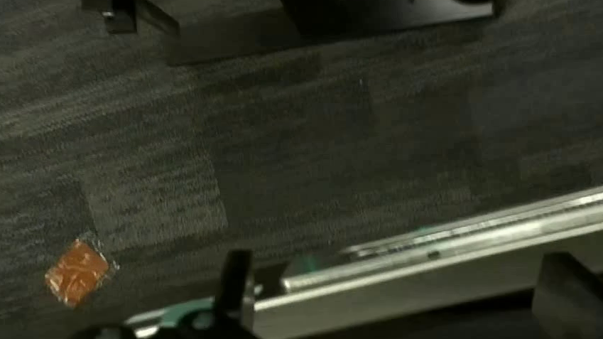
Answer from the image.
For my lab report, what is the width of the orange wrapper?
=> 0.13m
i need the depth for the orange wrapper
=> 1.34m
